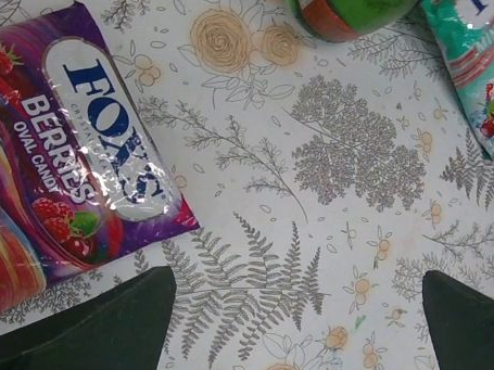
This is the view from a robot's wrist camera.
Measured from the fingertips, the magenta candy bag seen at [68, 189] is 0.13 m away.
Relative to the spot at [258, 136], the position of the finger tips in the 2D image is lower.
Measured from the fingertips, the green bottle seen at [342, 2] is 0.18 m away.
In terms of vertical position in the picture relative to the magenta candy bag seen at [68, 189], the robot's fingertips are further down.
